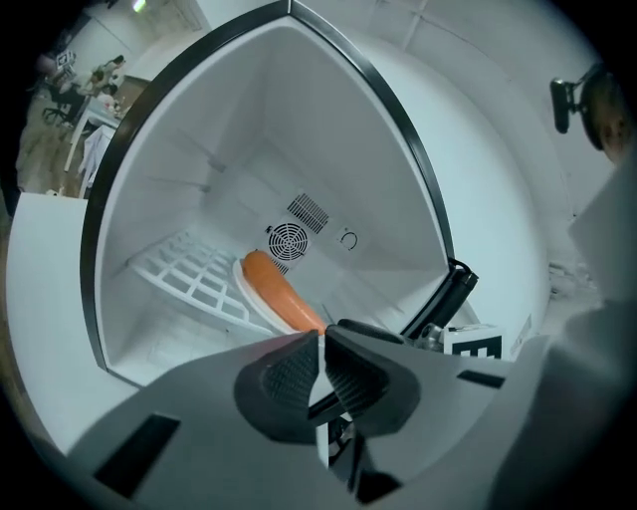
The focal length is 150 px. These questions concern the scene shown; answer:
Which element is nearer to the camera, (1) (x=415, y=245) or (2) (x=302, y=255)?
(1) (x=415, y=245)

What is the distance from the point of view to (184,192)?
136 millimetres

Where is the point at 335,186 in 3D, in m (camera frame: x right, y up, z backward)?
(0.032, 0.129, -0.265)

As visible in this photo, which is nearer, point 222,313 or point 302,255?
point 222,313

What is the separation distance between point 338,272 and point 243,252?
240 millimetres

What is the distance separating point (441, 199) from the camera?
0.144 metres

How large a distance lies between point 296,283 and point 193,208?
0.869ft

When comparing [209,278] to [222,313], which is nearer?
[222,313]

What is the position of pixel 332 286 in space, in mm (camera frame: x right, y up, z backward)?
(38, -83, -400)

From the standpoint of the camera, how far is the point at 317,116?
0.124 m

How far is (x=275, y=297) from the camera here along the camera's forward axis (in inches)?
8.31

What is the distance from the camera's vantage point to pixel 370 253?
1.219 feet

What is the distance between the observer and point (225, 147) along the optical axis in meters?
0.153

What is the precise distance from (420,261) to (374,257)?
11.8cm

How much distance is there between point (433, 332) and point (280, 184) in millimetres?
343

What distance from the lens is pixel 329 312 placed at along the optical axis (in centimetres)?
36.3

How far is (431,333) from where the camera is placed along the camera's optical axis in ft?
0.492

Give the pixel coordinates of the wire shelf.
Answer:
(190, 274)
